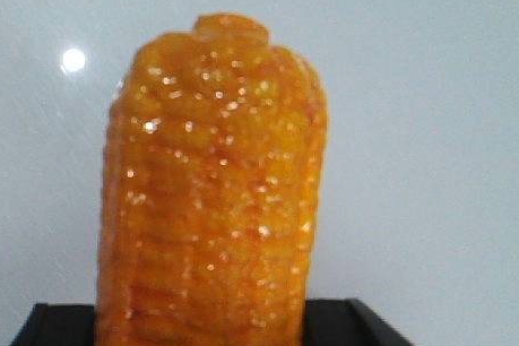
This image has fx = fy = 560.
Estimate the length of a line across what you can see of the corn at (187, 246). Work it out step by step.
True span ≈ 3.8 cm
Opposite edges: (100, 242), (309, 253)
Span in pixels = √((309 - 100)² + (253 - 242)²) = 209 px
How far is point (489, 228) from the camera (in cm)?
19.7
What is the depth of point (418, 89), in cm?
21.0
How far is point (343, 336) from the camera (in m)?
0.102
